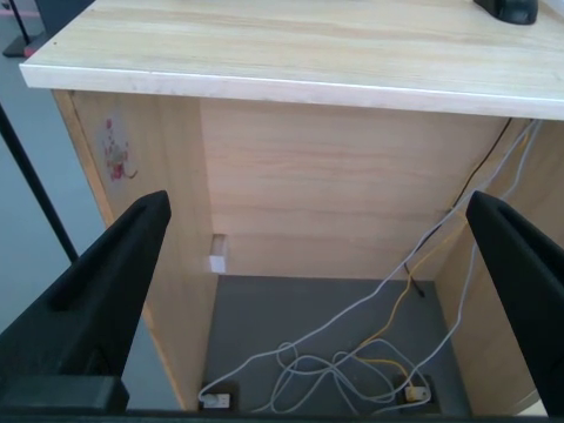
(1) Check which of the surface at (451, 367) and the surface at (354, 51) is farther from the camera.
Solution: the surface at (451, 367)
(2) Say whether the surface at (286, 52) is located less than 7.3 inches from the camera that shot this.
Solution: no
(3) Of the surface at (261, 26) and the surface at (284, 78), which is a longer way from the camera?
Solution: the surface at (261, 26)
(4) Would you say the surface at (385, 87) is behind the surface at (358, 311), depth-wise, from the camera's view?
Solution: no
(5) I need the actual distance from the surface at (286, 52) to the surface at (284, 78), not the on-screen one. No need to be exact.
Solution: 2 inches
